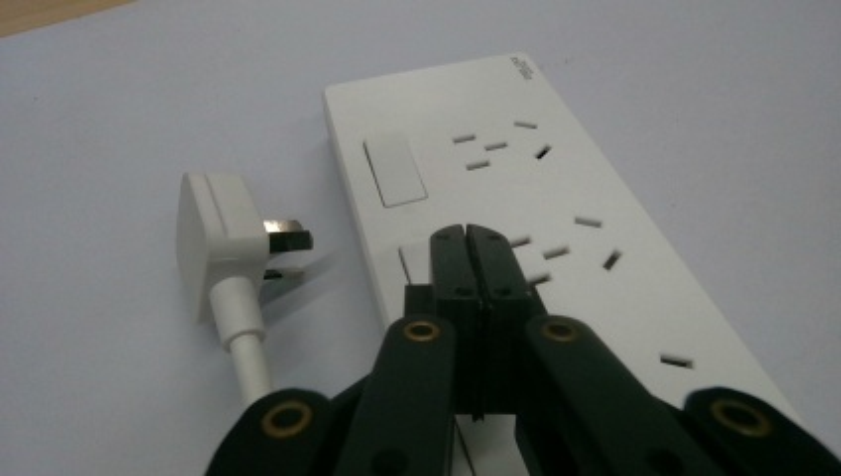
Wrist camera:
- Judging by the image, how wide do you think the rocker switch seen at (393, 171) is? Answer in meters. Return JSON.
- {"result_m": 0.014}
